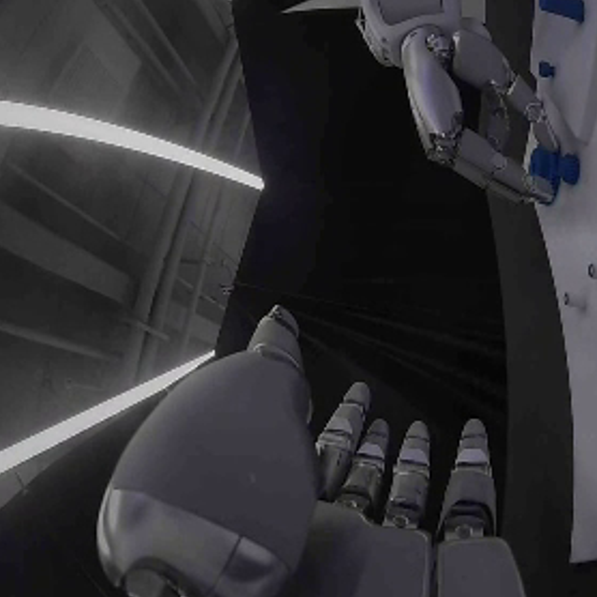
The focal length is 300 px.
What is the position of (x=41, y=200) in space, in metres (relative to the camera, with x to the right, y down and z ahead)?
(-1.719, -0.575, 1.494)

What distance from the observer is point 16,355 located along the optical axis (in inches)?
57.32

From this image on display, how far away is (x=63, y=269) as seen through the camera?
1642 mm

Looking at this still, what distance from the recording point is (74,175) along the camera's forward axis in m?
1.667

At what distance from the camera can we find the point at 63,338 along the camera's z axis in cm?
173.2

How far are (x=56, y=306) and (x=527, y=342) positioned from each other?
2431 millimetres

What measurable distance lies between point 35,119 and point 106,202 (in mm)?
917

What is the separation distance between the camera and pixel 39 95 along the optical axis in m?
1.463

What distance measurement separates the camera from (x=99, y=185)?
1850 mm

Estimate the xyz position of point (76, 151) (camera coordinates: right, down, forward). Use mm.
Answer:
(-1561, -882, 1648)

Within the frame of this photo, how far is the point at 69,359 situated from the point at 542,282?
100.31 inches

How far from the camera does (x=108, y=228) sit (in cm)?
195.9

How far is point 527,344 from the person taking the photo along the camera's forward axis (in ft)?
0.882

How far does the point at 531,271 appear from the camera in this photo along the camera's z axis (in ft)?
0.912

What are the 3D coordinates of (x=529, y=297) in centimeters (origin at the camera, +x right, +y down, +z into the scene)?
(26.2, -0.6, 27.8)
